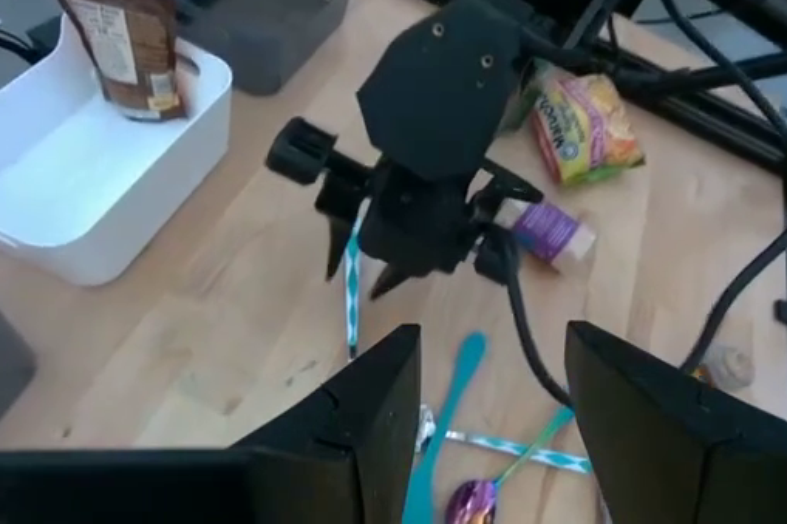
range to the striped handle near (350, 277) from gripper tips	0.324 m
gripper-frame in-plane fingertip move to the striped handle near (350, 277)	left by 0.089 m, down by 0.109 m
